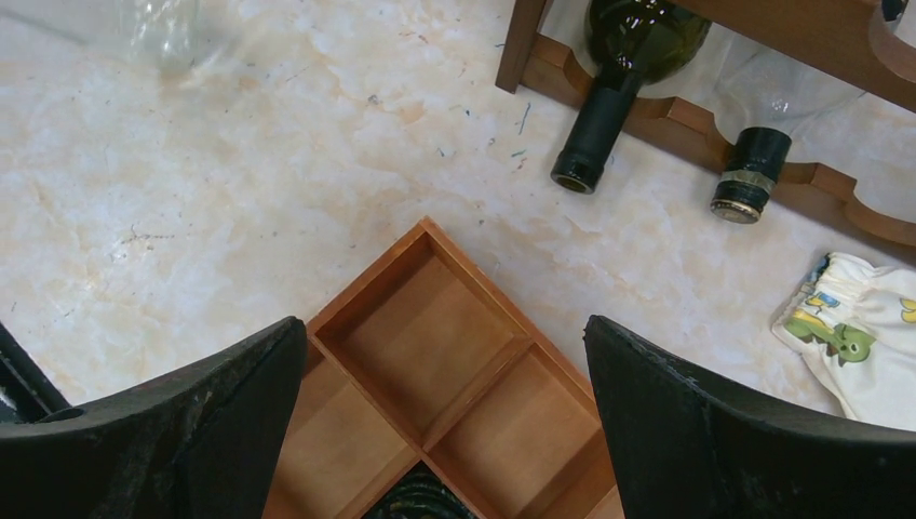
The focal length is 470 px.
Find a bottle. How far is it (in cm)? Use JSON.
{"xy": [644, 32], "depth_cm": 26.9}
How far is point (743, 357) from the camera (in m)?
0.302
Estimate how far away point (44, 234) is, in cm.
29.0
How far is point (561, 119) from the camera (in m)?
0.320
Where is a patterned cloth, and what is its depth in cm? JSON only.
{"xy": [847, 323], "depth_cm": 28.5}
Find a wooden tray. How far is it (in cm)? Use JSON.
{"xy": [443, 388], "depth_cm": 28.6}
